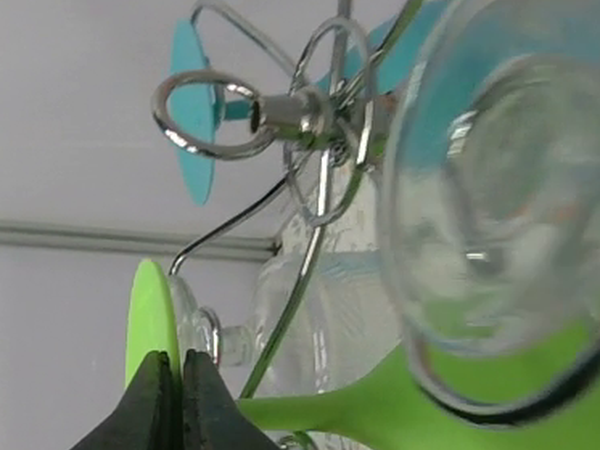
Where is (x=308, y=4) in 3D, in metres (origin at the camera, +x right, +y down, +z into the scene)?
(0.004, -0.220, 0.725)

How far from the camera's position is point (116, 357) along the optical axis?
0.970m

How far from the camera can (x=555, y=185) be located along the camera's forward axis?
9.1 cm

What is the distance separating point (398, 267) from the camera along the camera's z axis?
11.5cm

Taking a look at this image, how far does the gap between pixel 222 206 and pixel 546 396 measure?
0.952m

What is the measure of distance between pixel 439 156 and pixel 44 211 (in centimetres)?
94.3

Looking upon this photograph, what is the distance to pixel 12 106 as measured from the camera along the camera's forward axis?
2.534 feet

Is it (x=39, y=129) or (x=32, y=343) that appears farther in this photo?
(x=32, y=343)

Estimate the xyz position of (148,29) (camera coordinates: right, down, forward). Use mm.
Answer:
(-157, -200, 714)

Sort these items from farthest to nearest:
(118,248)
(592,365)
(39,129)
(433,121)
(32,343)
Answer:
(118,248) → (32,343) → (39,129) → (433,121) → (592,365)

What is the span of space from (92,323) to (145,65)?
412 mm

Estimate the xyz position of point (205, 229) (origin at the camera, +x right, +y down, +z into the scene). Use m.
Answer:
(-0.151, 0.007, 1.078)

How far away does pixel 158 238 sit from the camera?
106.7 centimetres

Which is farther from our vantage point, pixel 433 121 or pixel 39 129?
pixel 39 129

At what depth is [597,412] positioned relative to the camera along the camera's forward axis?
0.530 ft

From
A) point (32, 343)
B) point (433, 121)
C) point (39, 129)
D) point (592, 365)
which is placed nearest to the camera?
point (592, 365)

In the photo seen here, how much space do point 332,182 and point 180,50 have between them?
127 mm

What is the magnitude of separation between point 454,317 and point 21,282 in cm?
96.7

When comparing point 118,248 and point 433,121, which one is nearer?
point 433,121

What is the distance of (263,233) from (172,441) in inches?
40.28

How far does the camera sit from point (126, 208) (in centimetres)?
98.8

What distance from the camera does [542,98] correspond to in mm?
94

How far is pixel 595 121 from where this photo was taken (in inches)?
3.43
